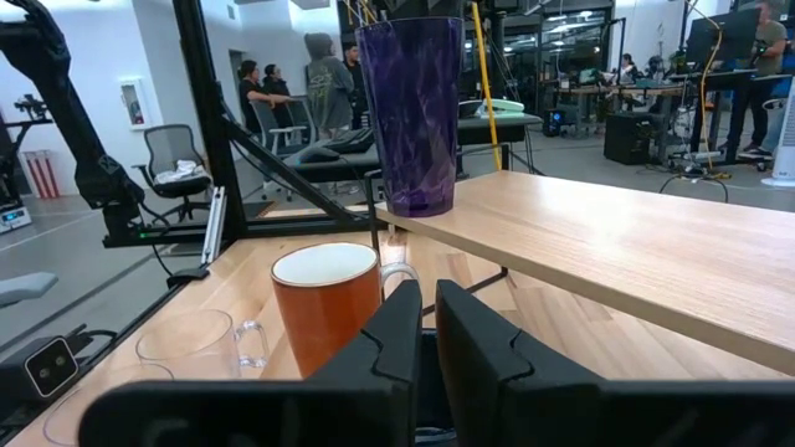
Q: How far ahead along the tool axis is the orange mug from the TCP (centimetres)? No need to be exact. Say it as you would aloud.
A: twenty centimetres
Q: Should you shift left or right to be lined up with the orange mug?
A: left
